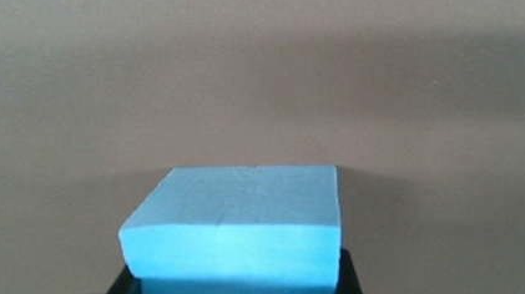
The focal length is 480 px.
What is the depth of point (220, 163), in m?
0.187
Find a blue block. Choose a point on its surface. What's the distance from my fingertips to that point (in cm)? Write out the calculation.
Where the fingertips would meet: pixel (245, 273), depth ≈ 16.4 cm
Blue block: pixel (233, 246), depth ≈ 13.0 cm
Ahead = object depth - fingertip depth = 13.0 - 16.4 = -3.4 cm
Right of the fingertips ≈ -0.1 cm
Down from the fingertips ≈ -2.0 cm
Straight-line distance = √(ahead² + right² + down²) = √((-3.4)² + (-0.1)² + (-2.0)²) = 3.9 cm
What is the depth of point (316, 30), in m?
0.173
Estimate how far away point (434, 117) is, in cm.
17.7
